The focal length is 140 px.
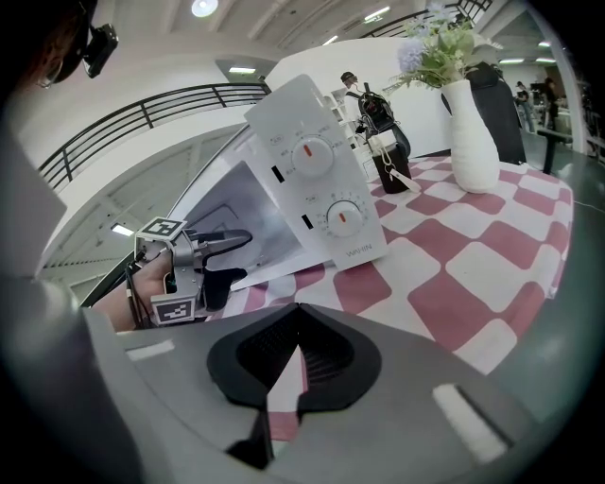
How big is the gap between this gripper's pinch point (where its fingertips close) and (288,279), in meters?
0.182

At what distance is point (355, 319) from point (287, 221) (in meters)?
0.159

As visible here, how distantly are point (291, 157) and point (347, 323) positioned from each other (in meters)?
0.149

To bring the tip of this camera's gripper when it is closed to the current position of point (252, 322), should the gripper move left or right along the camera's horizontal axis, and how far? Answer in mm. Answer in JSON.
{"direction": "left", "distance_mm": 23}

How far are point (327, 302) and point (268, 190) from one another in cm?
17.8

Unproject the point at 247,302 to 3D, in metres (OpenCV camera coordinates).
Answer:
(-0.126, 0.146, 0.297)

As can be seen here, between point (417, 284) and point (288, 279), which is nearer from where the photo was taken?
point (417, 284)

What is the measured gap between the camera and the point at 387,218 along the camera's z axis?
0.859ft

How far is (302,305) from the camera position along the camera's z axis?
0.100 metres

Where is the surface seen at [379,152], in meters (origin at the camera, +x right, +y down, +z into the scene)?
(0.180, -0.202, 0.284)

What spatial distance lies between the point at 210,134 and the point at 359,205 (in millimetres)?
3183

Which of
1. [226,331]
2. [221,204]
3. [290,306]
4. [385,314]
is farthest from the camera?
[221,204]

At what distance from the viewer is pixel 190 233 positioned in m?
0.200

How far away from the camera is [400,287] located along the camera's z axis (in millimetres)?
148

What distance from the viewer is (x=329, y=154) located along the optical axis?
11.6 cm

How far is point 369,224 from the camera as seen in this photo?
16.1 centimetres

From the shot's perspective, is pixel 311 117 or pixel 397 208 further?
pixel 397 208

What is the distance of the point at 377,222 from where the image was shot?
0.159 m

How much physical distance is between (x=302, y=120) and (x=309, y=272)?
234 millimetres

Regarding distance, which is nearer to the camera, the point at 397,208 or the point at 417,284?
the point at 417,284

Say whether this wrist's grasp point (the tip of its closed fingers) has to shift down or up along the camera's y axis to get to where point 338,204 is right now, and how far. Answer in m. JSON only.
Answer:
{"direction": "up", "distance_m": 0.090}

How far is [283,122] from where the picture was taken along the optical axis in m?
0.116

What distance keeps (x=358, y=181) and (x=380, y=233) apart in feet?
0.234

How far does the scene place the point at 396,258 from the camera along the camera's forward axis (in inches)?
7.18

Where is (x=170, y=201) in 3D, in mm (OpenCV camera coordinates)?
(-3294, -915, 2769)

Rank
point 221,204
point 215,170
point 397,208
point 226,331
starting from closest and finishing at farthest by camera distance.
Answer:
point 226,331
point 215,170
point 397,208
point 221,204

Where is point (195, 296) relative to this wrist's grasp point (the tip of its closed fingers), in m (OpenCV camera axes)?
(-0.115, 0.013, 0.028)
